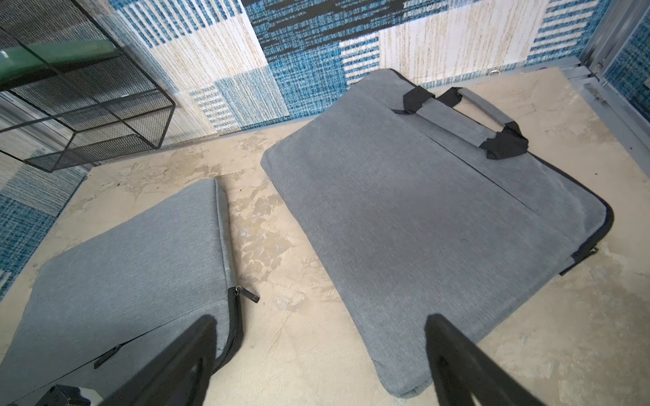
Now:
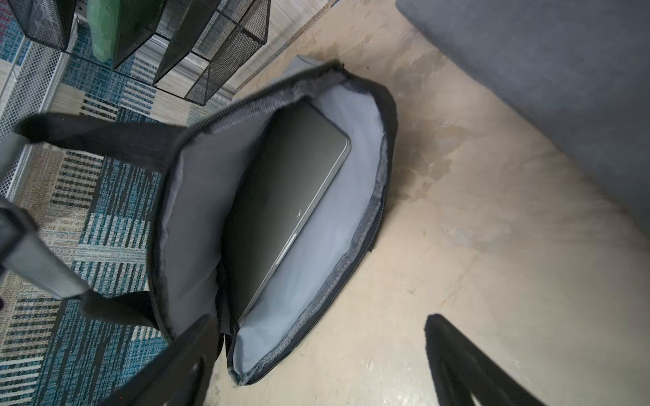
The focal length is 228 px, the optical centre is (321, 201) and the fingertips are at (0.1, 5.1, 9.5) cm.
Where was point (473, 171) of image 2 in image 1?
[290, 265]
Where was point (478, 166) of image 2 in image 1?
[292, 262]
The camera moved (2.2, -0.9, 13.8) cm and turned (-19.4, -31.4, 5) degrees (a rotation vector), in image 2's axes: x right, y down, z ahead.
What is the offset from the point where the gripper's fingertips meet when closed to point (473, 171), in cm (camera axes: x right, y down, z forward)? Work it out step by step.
In image 1: (290, 265)
Lens distortion: small
With the camera's turn undone = (290, 265) rotated by (19.4, 31.4, -5) degrees = (423, 183)
Disparity in x = 423 - 473 = -50 px
Pixels from centre = 423 - 321 = 102 px
Depth = (focal length * move right - pixels from centre * move ahead) / disparity = (228 * 2.2 - 102 * 13.8) / (-50) = (501.6 - 1407.6) / (-50) = -906 / (-50) = 18.1 cm
Right of the camera = (x - centre x) * depth / focal length = (473 - 321) * 18.1 / 228 = 12.1 cm
Down from the camera = (y - centre y) * depth / focal length = (171 - 201) * 18.1 / 228 = -2.4 cm
Offset = (right, down, depth) - fingertips = (12.1, -2.4, 18.1) - (0.1, 5.1, 9.5) = (12.0, -7.5, 8.6) cm
Between the fingers? no
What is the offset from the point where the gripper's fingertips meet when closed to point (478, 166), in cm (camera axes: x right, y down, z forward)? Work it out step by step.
In image 1: (292, 262)
Lens distortion: small
With the camera's turn undone = (292, 262) rotated by (19.4, 31.4, -5) degrees = (426, 180)
Disparity in x = 426 - 478 = -52 px
Pixels from centre = 426 - 321 = 105 px
Depth = (focal length * move right - pixels from centre * move ahead) / disparity = (228 * 2.2 - 105 * 13.8) / (-52) = (501.6 - 1449) / (-52) = -947.4 / (-52) = 18.2 cm
Right of the camera ~ 12.6 cm
Down from the camera ~ -2.6 cm
Offset = (right, down, depth) - fingertips = (12.6, -2.6, 18.2) - (0.1, 5.1, 9.5) = (12.5, -7.7, 8.7) cm
Between the fingers? no
